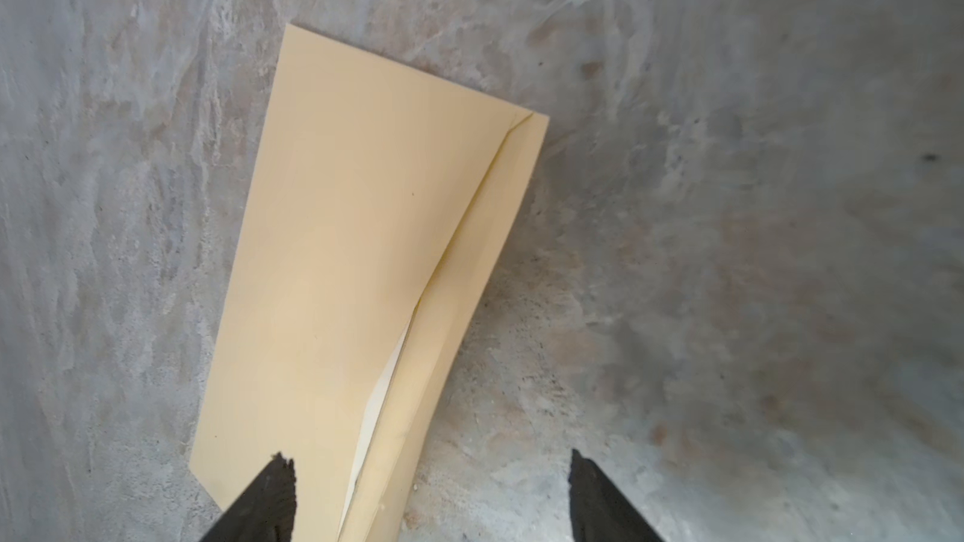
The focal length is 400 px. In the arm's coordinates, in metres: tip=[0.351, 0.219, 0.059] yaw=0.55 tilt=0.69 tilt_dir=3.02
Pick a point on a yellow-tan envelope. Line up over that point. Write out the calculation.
Yellow-tan envelope: pixel (348, 249)
Spot straight below the gripper: (497, 411)
Gap right in the image ≈ -0.062 m
Gap up in the image ≈ 0.046 m
Image right, in the arm's axes = (cos(yaw), sin(yaw)) = (cos(0.55), sin(0.55)) = (0.853, 0.523)
Image up, in the arm's axes = (-sin(yaw), cos(yaw)) = (-0.523, 0.853)
Move = gap right × image right + gap up × image up = -0.062 × (0.853, 0.523) + 0.046 × (-0.523, 0.853) = (-0.077, 0.007) m
Target = tip + move = (0.351, 0.219) + (-0.077, 0.007) = (0.274, 0.226) m
Distance to move = √((-0.077)² + 0.007²) = 0.077 m
Lined up before the move (within 0.02 m)? 0.077 ≥ 0.02, so no
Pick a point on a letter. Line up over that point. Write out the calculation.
Letter: pixel (381, 398)
Spot straight below the gripper: (497, 411)
Gap right in the image ≈ -0.047 m
Gap up in the image ≈ -0.005 m (measured parallel to the ground, though from here the point appears above the landing spot)
Image right, in the arm's axes = (cos(yaw), sin(yaw)) = (cos(0.55), sin(0.55)) = (0.853, 0.523)
Image up, in the arm's axes = (-sin(yaw), cos(yaw)) = (-0.523, 0.853)
Move = gap right × image right + gap up × image up = -0.047 × (0.853, 0.523) + (-0.005) × (-0.523, 0.853) = (-0.037, -0.029) m
Target = tip + move = (0.351, 0.219) + (-0.037, -0.029) = (0.314, 0.190) m
Distance to move = √((-0.037)² + (-0.029)²) = 0.047 m
Lined up before the move (within 0.02 m)? 0.047 ≥ 0.02, so no
